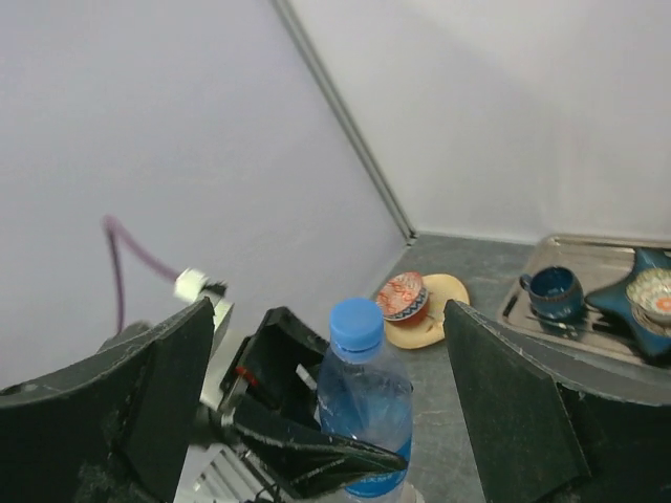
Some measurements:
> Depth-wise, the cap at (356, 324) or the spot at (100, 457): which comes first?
The spot at (100, 457)
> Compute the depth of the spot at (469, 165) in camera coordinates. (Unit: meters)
0.879m
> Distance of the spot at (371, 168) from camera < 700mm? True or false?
False
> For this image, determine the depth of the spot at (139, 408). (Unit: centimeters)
9.1cm
